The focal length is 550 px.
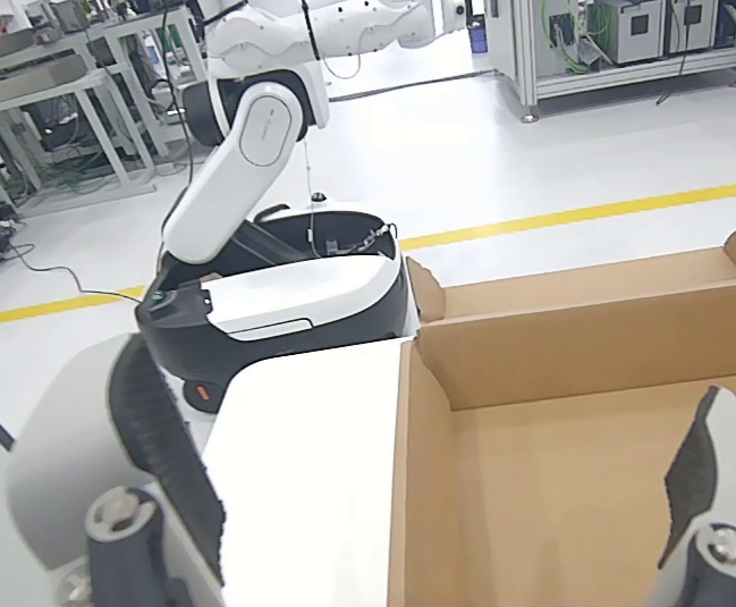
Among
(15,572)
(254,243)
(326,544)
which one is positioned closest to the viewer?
(326,544)

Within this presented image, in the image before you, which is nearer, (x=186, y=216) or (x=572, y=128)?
(x=186, y=216)

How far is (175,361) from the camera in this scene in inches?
55.57

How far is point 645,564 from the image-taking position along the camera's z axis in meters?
0.250

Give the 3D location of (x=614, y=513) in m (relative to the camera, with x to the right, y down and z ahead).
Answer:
(0.137, 0.116, 0.279)

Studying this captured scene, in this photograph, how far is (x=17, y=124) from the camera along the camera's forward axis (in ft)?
12.566

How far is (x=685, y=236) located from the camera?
178.2cm

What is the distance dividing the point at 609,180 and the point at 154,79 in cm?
292.3

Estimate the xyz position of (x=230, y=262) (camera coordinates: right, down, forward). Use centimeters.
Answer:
(-36.7, -10.8, 152.3)

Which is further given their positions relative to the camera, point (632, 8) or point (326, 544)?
point (632, 8)

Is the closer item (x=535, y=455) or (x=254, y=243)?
(x=535, y=455)

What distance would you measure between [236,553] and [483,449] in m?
0.170

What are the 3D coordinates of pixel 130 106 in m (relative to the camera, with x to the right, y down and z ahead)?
(-1.486, -1.235, 3.669)

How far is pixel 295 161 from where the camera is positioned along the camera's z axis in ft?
10.154

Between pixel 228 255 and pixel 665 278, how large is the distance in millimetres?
1195

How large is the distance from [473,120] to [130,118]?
1.999m

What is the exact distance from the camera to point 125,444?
8.8cm

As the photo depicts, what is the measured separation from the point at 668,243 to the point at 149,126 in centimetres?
305.8

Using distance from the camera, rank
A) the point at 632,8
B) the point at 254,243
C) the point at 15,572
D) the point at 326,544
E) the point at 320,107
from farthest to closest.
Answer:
the point at 632,8, the point at 254,243, the point at 320,107, the point at 15,572, the point at 326,544

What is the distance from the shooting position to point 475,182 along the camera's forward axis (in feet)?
8.033

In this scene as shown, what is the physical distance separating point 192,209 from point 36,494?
53.48 inches

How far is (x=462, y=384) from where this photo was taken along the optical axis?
1.234ft

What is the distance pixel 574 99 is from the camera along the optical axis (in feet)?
9.919
